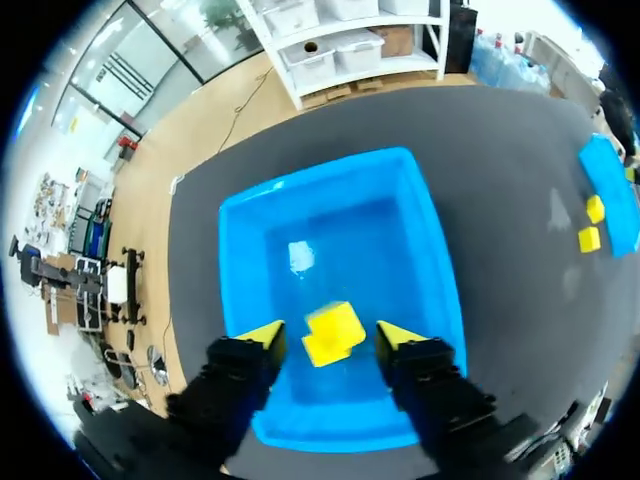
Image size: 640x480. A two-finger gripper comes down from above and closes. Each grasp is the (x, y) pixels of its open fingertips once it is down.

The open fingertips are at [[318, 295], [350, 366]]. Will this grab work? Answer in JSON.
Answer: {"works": true}

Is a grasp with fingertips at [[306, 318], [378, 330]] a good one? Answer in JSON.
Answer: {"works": true}

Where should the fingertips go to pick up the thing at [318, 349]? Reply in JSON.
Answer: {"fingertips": [[304, 353], [376, 304]]}

